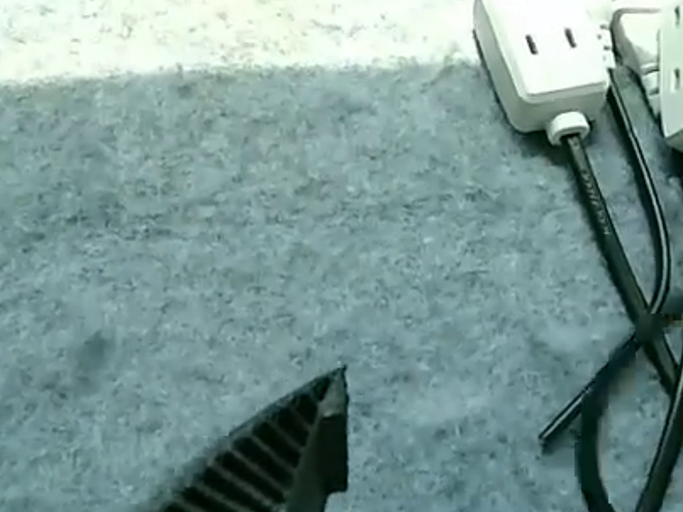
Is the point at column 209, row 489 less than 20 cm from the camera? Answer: yep
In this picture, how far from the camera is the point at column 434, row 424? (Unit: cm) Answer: about 18.8 cm
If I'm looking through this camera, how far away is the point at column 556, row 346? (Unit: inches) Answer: about 7.7 in
